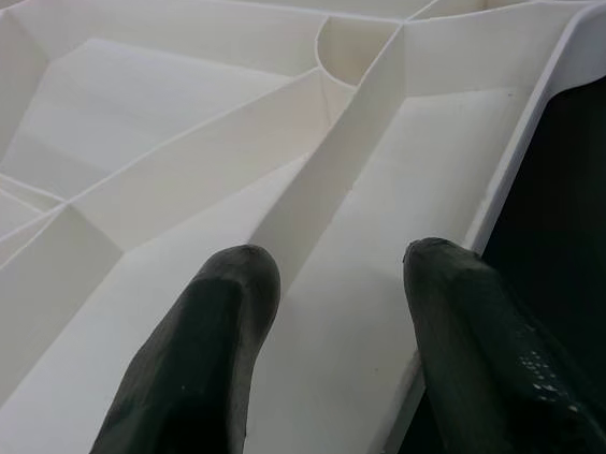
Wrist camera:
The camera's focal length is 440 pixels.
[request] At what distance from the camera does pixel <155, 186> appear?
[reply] About 15.2 cm from the camera.
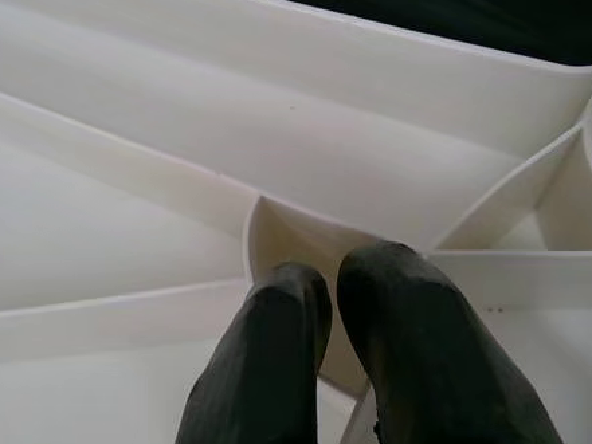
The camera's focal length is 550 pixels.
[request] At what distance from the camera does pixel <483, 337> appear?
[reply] About 6.9 cm from the camera.
